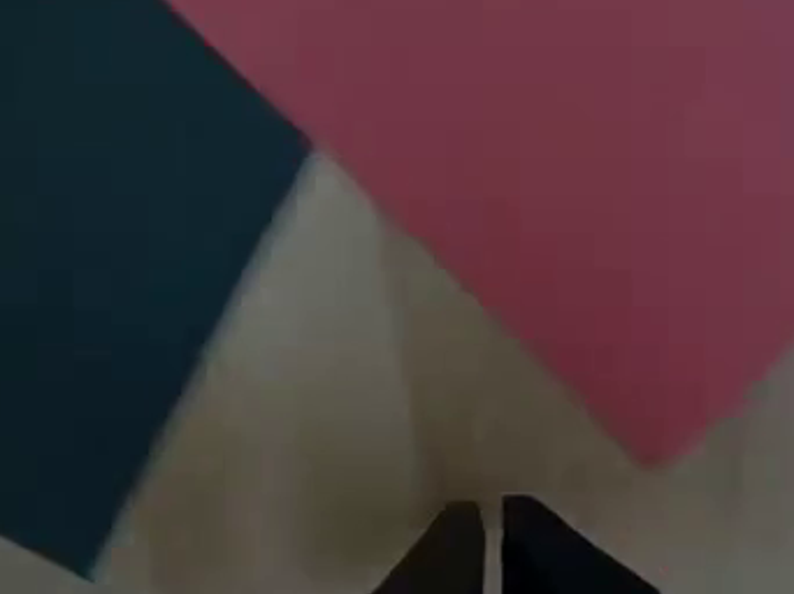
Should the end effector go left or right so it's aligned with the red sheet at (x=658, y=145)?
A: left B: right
B
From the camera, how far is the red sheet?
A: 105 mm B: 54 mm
A
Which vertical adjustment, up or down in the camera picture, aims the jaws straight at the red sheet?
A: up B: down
A
